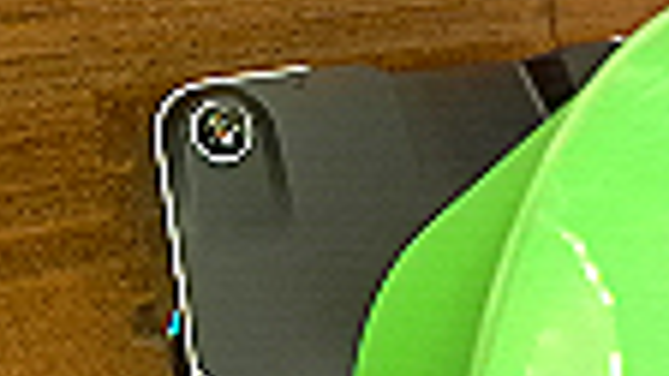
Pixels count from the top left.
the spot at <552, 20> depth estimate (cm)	97.2
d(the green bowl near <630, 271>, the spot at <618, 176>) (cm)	3.3
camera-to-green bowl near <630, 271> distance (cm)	18.0
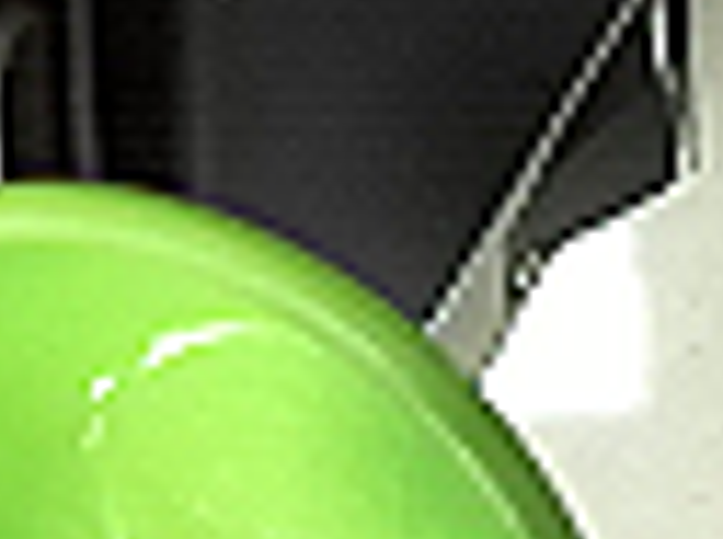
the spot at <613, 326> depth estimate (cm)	72.5
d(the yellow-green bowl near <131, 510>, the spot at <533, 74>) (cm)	28.2
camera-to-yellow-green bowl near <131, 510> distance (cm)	17.0
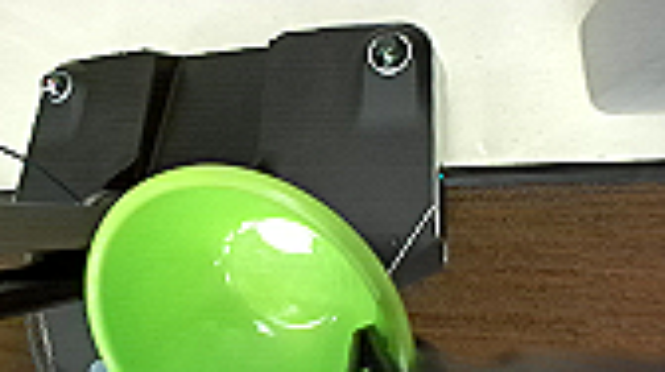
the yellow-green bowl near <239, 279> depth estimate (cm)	16.8
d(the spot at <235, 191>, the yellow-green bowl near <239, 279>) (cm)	4.8
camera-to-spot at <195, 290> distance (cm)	16.3
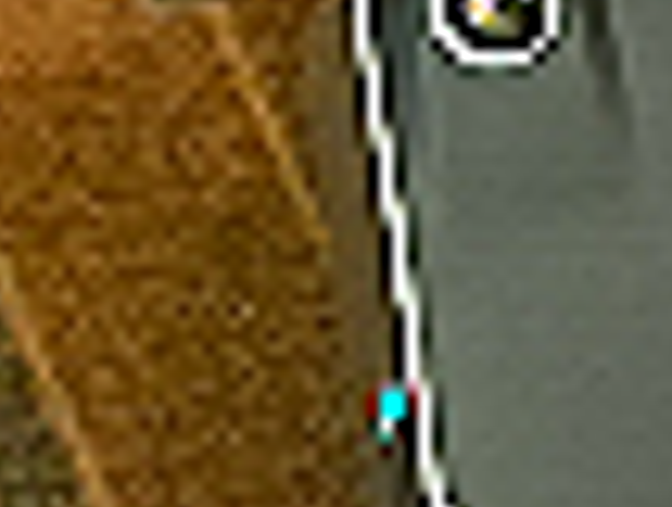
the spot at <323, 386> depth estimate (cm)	73.7
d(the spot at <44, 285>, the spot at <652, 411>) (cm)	42.7
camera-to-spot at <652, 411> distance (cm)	44.2
